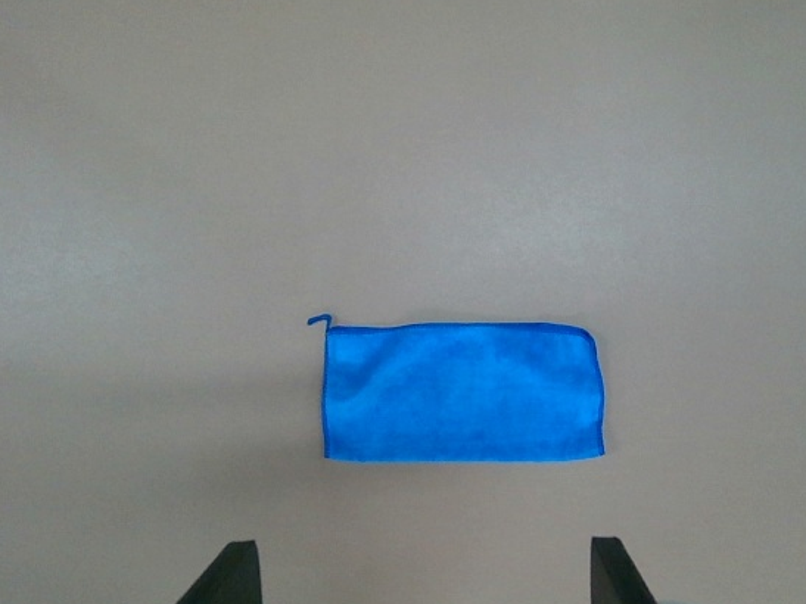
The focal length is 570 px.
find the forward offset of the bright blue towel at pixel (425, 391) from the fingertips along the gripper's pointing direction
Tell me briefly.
0.445m ahead.
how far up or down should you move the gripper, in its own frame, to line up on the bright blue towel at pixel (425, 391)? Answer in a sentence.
The gripper should go 0.044m down.
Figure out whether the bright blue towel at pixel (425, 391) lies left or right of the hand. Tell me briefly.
My answer: left.
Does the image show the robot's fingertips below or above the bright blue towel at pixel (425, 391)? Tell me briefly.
In the image, the robot's fingertips are below the bright blue towel at pixel (425, 391).
